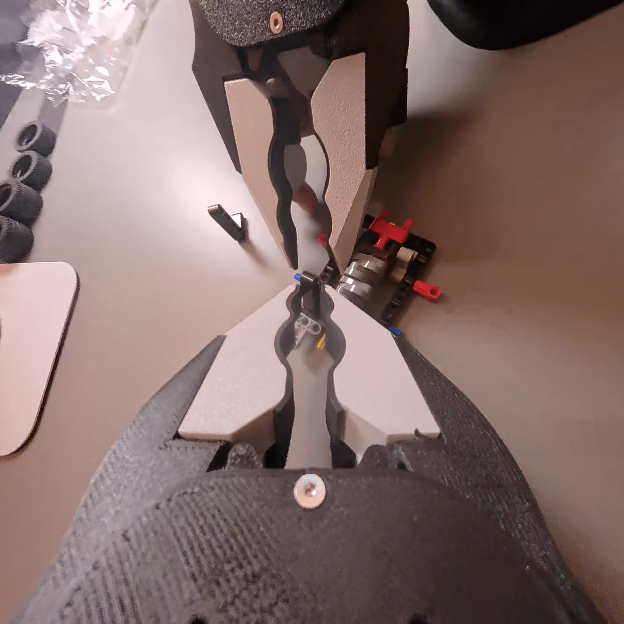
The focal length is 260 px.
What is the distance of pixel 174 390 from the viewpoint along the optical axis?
0.245 ft

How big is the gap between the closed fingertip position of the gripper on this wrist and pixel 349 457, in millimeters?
103

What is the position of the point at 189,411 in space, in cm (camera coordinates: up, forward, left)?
(-2.6, 6.9, 3.2)

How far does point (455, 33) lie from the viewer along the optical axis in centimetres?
20.7

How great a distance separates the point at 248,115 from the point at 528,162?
17.9 cm

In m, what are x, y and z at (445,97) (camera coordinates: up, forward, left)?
(0.163, 0.199, -0.102)

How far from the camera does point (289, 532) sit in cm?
4.5

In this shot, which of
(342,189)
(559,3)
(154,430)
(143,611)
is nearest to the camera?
(143,611)

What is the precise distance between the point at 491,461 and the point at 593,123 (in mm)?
236

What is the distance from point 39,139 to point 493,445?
1.559 feet

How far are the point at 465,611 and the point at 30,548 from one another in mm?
298

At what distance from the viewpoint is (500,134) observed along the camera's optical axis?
18.2cm

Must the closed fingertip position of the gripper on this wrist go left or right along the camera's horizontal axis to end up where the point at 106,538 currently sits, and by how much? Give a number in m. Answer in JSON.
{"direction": "left", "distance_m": 0.037}

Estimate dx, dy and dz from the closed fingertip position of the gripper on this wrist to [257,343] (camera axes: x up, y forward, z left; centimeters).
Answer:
(-2.5, -6.0, 1.9)

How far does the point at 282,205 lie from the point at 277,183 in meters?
0.012

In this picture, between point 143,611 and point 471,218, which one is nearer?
point 143,611

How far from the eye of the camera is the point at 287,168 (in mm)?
161

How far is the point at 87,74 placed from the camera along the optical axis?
311 millimetres

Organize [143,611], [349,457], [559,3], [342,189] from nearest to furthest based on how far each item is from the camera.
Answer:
[143,611]
[342,189]
[349,457]
[559,3]

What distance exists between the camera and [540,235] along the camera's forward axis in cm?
16.0

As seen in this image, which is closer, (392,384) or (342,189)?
(392,384)

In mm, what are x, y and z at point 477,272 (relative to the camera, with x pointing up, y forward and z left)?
(25, 164, -104)

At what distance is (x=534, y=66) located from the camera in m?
0.188

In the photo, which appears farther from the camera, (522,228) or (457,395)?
(522,228)

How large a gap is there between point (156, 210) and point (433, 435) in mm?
278

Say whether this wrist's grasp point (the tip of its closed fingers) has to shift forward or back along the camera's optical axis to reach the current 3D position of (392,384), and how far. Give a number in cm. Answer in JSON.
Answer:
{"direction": "back", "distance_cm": 7.6}

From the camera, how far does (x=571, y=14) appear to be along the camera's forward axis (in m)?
0.182
